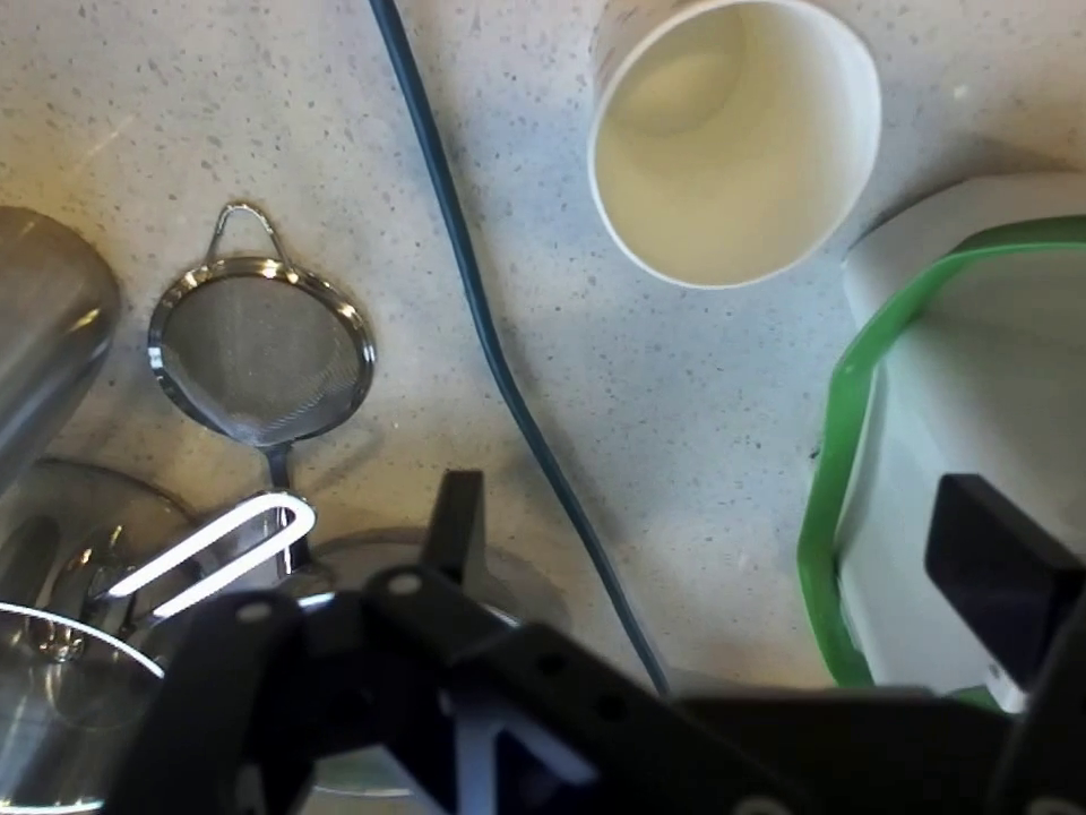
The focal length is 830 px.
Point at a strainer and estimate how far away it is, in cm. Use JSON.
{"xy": [258, 341], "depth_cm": 37.7}
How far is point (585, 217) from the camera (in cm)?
36.6
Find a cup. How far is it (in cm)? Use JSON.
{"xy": [737, 80], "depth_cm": 32.8}
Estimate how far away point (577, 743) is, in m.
0.080
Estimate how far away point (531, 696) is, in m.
0.086
